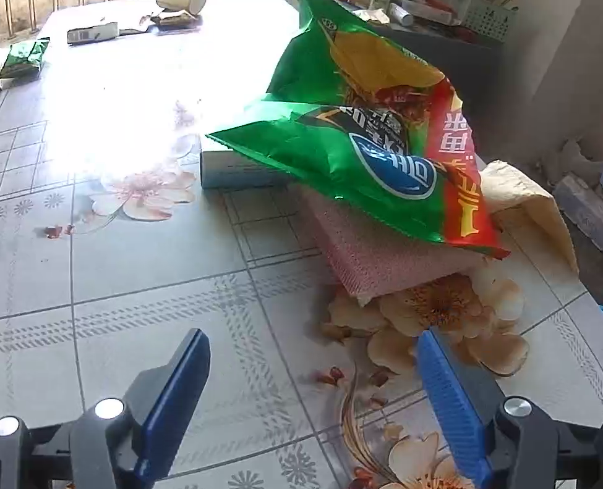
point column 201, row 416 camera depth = 0.155 m
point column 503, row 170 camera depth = 0.287 m
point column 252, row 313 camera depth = 0.194 m
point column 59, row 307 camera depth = 0.172 m
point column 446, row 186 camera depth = 0.211 m
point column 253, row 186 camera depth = 0.254 m
